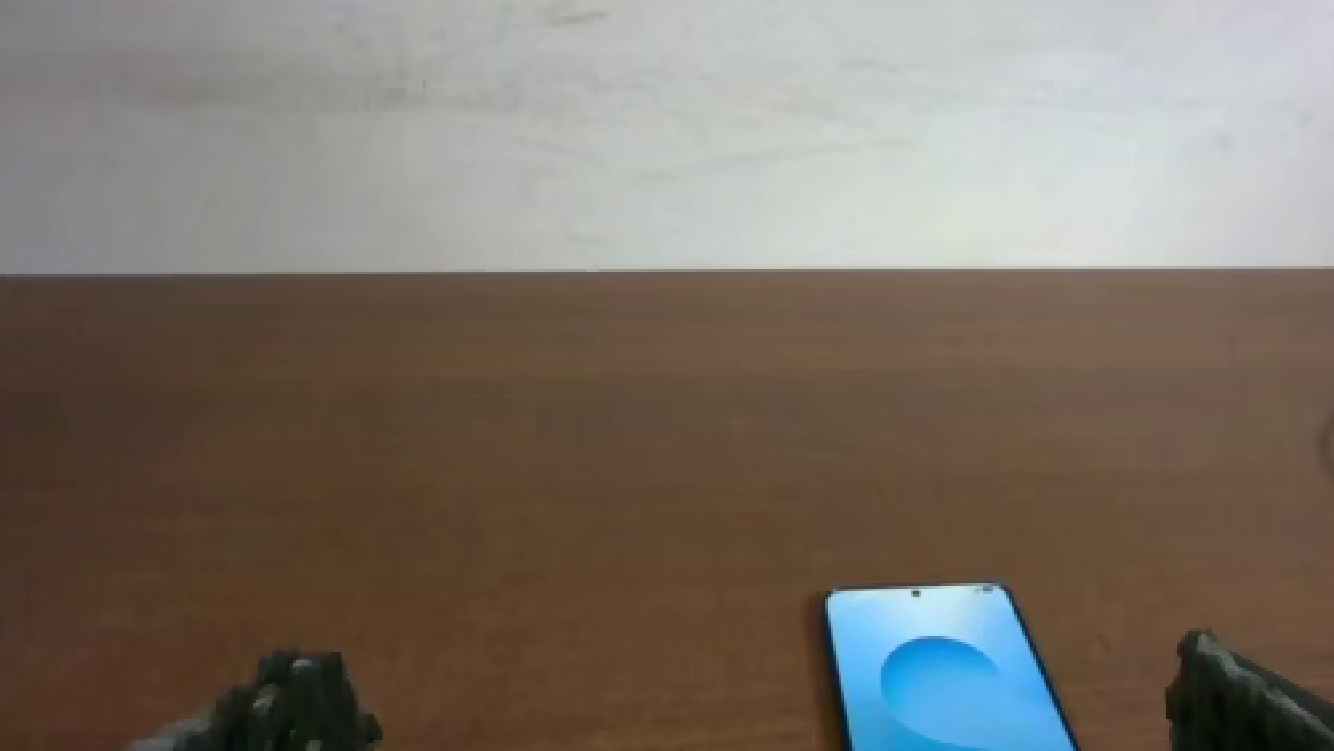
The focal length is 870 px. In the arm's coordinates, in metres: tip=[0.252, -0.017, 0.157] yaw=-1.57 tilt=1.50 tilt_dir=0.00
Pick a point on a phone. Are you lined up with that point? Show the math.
Phone: pixel (962, 723)
Spot straight below the gripper: below the image
Gap right in the image ≈ 0.072 m
Gap up in the image ≈ 0.132 m
Image right, in the arm's axes = (cos(yaw), sin(yaw)) = (cos(-1.57), sin(-1.57)) = (0.001, -1.000)
Image up, in the arm's axes = (-sin(yaw), cos(yaw)) = (1.000, 0.001)
Move = gap right * image right + gap up * image up = 0.072 * (0.001, -1.000) + 0.132 * (1.000, 0.001) = (0.132, -0.072) m
Target = tip + move = (0.252, -0.017) + (0.132, -0.072) = (0.384, -0.089) m
Distance to move = sqrt(0.132^2 + (-0.072)^2) = 0.150 m
Lined up (within 0.02 m)? 0.150 >= 0.02, so no
